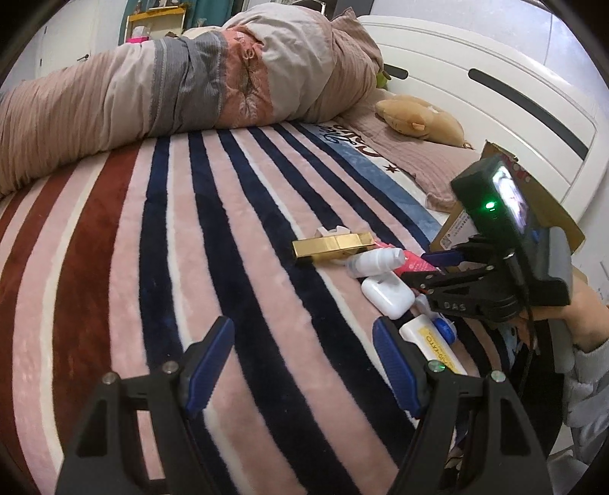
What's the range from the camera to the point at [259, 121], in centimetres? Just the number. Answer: 47.5
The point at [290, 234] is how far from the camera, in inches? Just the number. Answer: 10.1
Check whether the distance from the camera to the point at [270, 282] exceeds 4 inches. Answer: Yes.
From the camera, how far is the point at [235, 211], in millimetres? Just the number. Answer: 265
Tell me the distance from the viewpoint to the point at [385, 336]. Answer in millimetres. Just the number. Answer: 100
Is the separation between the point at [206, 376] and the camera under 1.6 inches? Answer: No.
